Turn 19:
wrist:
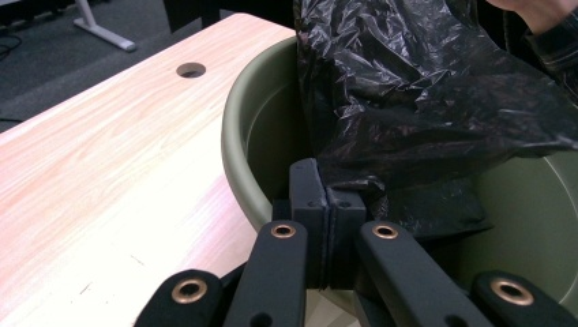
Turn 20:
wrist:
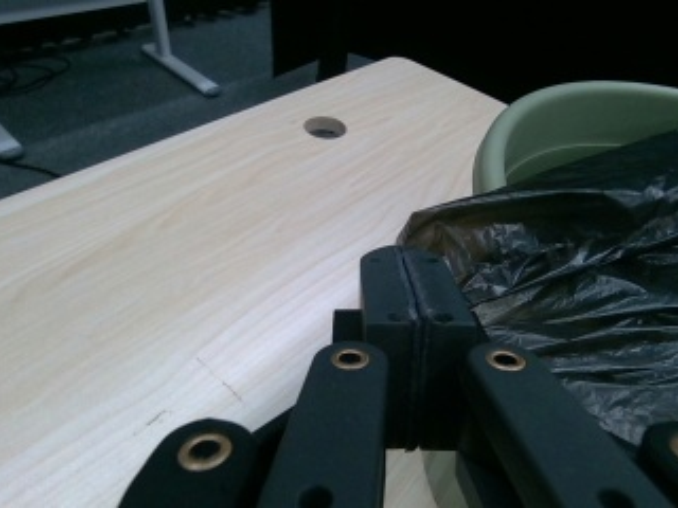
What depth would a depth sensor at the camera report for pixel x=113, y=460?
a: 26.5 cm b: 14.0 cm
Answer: a
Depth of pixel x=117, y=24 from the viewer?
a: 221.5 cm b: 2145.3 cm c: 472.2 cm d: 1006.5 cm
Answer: a
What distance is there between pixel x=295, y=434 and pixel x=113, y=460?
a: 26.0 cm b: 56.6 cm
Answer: a
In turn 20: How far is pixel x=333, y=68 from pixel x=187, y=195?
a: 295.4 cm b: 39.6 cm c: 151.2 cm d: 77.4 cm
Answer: c
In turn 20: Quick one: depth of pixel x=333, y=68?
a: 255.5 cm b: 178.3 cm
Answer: b
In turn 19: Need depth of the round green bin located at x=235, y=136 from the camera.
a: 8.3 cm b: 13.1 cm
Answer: b
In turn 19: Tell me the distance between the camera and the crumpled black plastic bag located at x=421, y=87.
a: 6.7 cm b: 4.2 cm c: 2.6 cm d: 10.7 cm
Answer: d
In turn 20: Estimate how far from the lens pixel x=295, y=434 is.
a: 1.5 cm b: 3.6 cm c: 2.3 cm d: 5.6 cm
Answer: d
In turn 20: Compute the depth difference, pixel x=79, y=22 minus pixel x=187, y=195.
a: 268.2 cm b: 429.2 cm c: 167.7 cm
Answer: c
